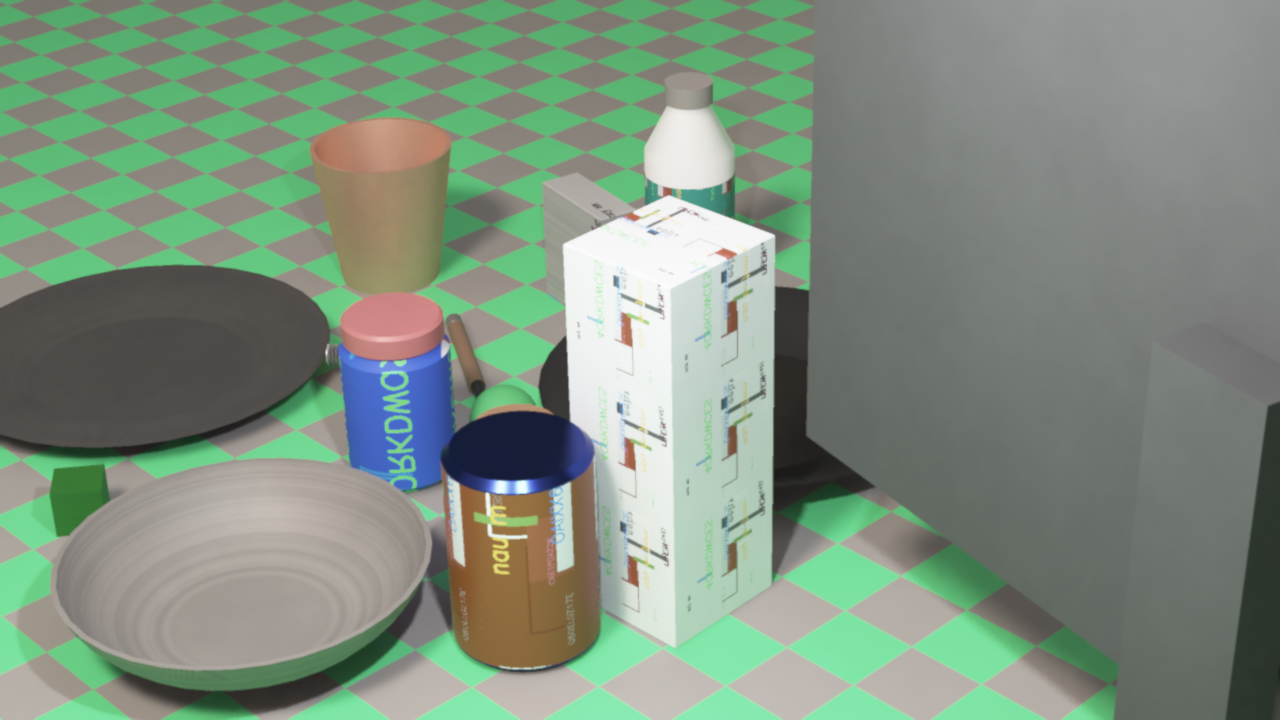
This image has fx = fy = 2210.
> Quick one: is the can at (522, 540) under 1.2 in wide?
nope
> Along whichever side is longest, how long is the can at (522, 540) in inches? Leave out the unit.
5.0
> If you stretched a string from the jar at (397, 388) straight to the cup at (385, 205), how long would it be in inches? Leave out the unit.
9.4
